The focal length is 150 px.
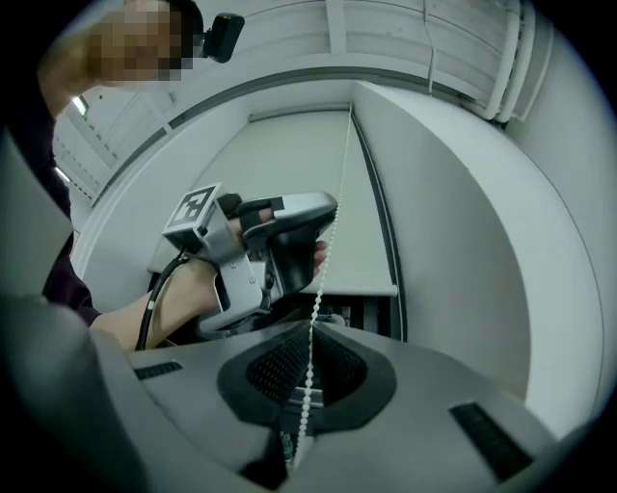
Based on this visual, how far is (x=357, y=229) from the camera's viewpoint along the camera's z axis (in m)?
0.344

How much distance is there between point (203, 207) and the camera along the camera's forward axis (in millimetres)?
114

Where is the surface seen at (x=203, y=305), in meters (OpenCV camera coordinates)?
(-0.098, 0.054, 0.114)

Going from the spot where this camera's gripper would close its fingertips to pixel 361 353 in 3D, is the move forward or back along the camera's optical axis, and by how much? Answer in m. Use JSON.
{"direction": "back", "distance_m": 0.046}

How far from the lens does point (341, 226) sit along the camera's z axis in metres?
0.351

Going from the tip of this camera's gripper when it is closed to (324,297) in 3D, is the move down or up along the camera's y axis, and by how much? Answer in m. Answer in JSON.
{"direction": "down", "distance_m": 0.045}

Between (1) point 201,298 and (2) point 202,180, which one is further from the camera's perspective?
(2) point 202,180

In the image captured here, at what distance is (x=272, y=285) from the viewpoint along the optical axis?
0.123 m

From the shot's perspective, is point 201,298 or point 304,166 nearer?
point 201,298

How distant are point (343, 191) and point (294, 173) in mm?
185

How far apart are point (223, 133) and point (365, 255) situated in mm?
949

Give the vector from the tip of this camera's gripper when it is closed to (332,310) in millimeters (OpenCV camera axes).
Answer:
(53, 69, 164)

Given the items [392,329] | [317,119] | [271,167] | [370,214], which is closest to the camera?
[392,329]

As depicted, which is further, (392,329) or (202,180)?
(202,180)

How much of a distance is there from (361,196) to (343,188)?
0.059 meters

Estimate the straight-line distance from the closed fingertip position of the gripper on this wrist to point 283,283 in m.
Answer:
0.038

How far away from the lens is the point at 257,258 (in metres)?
0.140

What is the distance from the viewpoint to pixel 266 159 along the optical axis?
0.533 m

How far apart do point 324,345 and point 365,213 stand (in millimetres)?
347

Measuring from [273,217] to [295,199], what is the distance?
2.9 cm

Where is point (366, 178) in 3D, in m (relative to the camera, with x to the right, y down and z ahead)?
(0.187, -0.225, 0.425)

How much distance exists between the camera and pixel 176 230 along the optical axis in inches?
4.22

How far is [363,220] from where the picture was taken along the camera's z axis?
1.161 feet

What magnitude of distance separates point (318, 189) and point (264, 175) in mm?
216

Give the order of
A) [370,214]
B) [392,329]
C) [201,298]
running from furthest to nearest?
[370,214]
[392,329]
[201,298]

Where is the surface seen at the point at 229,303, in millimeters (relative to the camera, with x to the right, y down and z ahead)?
(-62, 44, 103)

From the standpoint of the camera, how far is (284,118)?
764 mm
